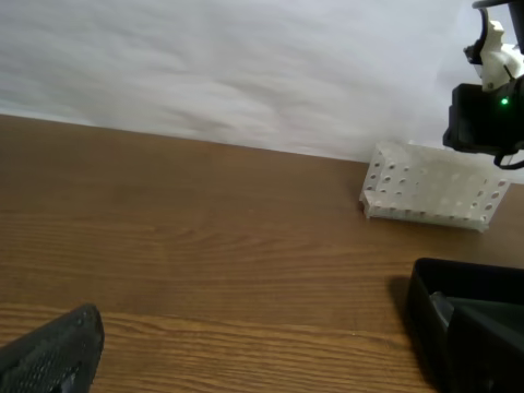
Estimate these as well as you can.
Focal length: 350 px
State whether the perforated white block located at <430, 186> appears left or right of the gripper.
right
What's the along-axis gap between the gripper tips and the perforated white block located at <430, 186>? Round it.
~0.36 m
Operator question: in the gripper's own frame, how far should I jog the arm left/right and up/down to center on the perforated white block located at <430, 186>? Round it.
right: 0.20 m, down: 0.12 m
